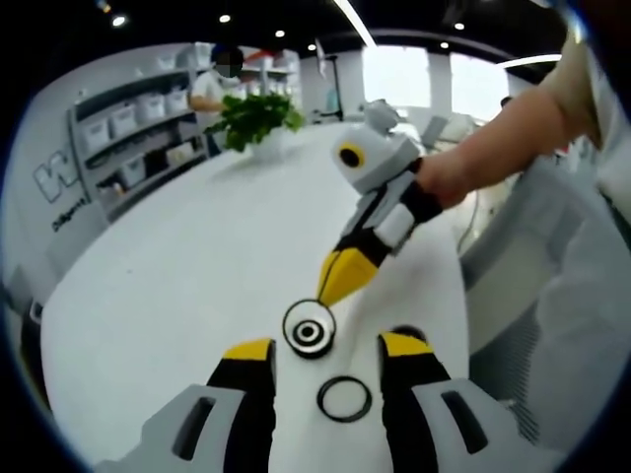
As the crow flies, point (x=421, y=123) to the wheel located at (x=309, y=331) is 524.6 cm.
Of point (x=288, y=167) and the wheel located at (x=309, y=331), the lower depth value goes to the wheel located at (x=309, y=331).
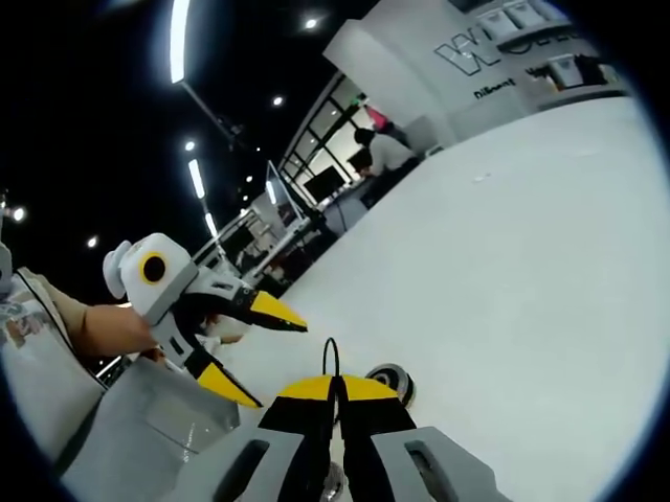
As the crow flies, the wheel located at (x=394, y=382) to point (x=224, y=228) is 483.9 cm.
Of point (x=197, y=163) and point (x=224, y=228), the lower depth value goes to point (x=197, y=163).
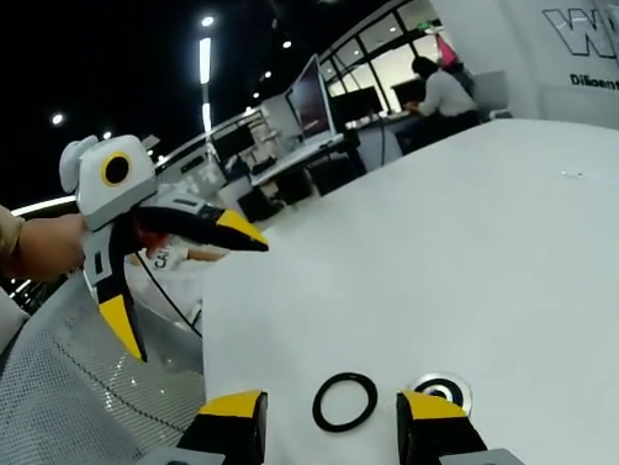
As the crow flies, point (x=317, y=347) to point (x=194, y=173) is 439.5 cm.
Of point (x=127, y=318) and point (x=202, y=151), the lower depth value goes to point (x=127, y=318).
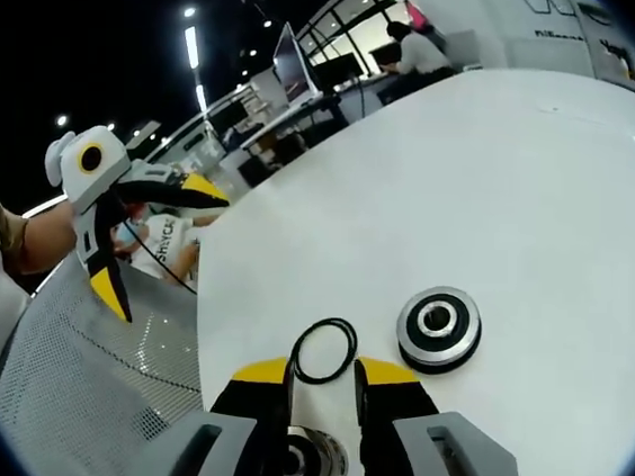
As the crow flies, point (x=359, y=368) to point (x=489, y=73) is 94.8 cm.
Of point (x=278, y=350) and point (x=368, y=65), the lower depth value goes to point (x=278, y=350).
